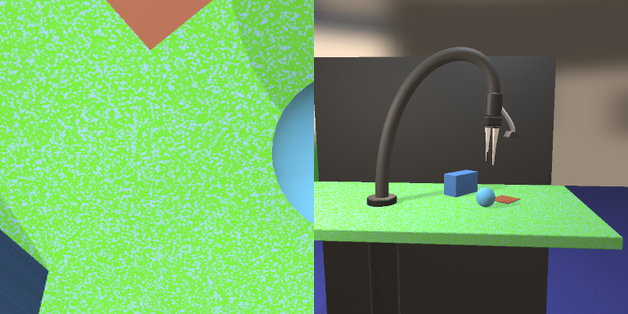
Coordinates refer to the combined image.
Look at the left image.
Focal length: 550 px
Operator: Depth reading at pixel (138, 291) (millimetres)? Number only.
Robot: 257
Operator: Is pixel (77, 83) or pixel (286, 221) the nearer one?
Robot: pixel (77, 83)
Operator: What's the depth to pixel (241, 120) (millimetres)? Number only.
Robot: 215
Operator: how far away is pixel (208, 112) from the camera in this shot
I need it in millimetres. Number only.
Robot: 213
